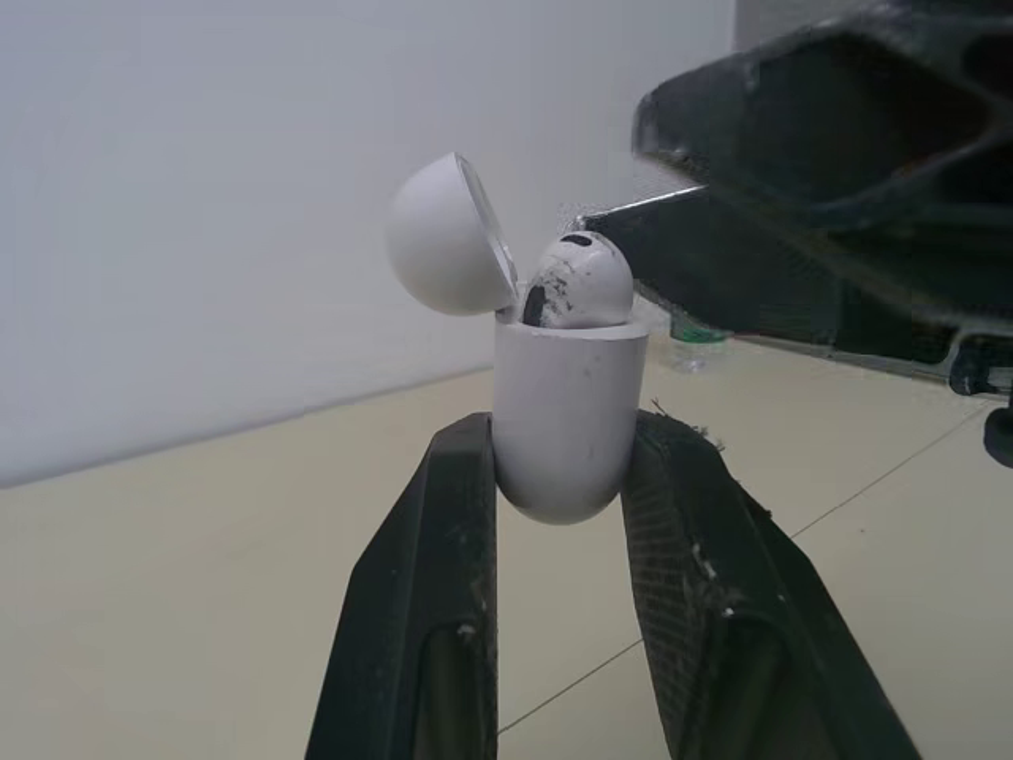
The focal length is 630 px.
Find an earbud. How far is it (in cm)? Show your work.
Location: (581, 284)
Edge pixels: (532, 280), (632, 280)
Size in pixels = 632 - 532 = 100 px
True size: about 1.3 cm
Depth = focal length * true size / size in pixels = 630 * 1.3 / 100 = 8.2 cm
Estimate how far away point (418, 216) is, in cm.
7.5
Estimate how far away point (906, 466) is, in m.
0.48
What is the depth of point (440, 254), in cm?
7.5
